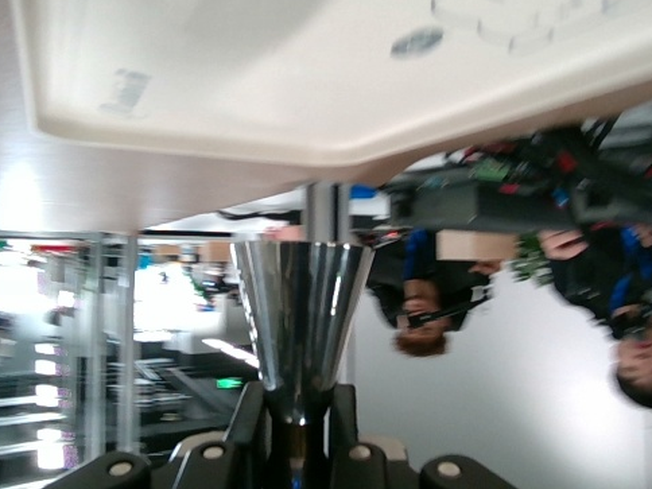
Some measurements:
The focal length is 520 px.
Is pixel (x=47, y=62) less than 10 cm out from the lens?
A. Yes B. No
B.
Pixel (x=282, y=159) — depth?
A. 14.0 cm B. 20.0 cm C. 40.8 cm D. 28.6 cm
C.
what depth is pixel (x=609, y=14) at
A. 18.0 cm B. 12.0 cm
A.
How far back from the lens is pixel (x=512, y=22)?
A. 41.0 cm B. 18.7 cm
B.
Which of pixel (x=447, y=191) and pixel (x=280, y=270) is at the front, depth-wise?
A. pixel (x=280, y=270) B. pixel (x=447, y=191)
A.
What's the distance from my viewpoint to pixel (x=441, y=217)?
A. 55.0 cm B. 162.6 cm C. 94.6 cm
A.
Give me the direct distance from pixel (x=47, y=62) to pixel (x=447, y=191).
A. 39.0 cm B. 24.3 cm
A.
